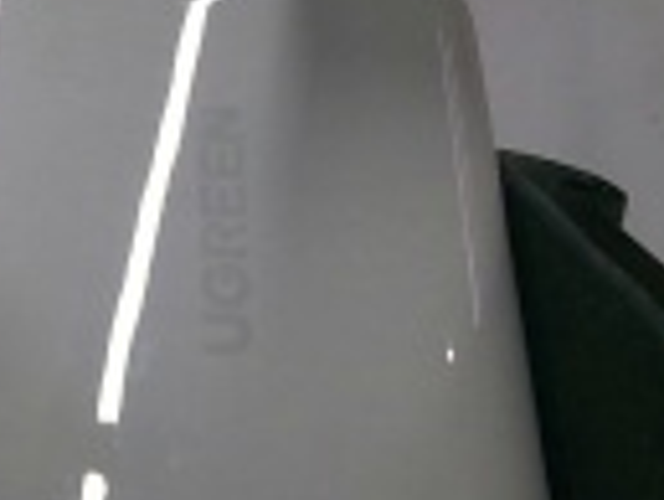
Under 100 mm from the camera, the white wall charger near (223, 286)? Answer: Yes
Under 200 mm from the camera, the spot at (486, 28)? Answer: No
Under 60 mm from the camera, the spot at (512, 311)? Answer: No
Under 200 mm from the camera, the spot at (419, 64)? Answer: Yes
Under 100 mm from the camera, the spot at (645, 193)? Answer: No
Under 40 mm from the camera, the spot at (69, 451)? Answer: No
